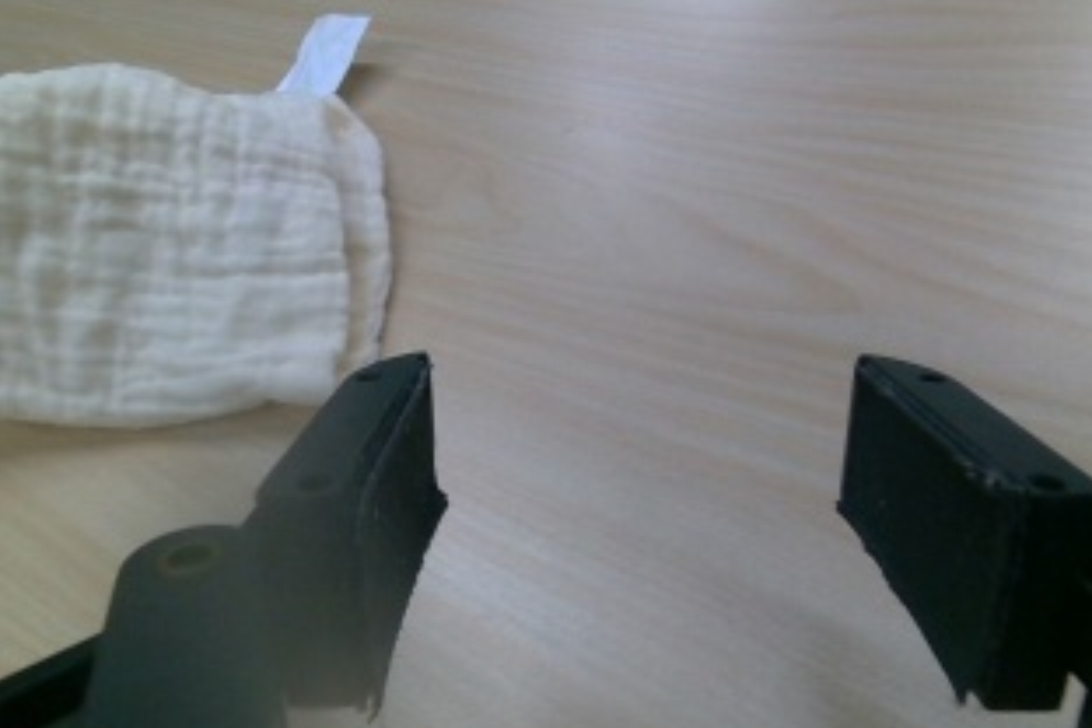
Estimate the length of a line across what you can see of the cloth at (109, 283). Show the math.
Actual size ≈ 9.0 cm
Opposite edges: (82, 67), (127, 425)
Size in the image = sqrt((127 - 82)^2 + (425 - 67)^2) = 361 px
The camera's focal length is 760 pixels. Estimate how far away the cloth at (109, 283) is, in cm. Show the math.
Depth = focal length * actual size / size in the image = 760 * 9.0 / 361 = 18.9 cm
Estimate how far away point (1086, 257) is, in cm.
17.2
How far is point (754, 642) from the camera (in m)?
0.133
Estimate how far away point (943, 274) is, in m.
0.177
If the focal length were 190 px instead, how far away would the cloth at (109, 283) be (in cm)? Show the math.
Depth = focal length * actual size / size in the image = 190 * 9.0 / 361 = 4.7 cm
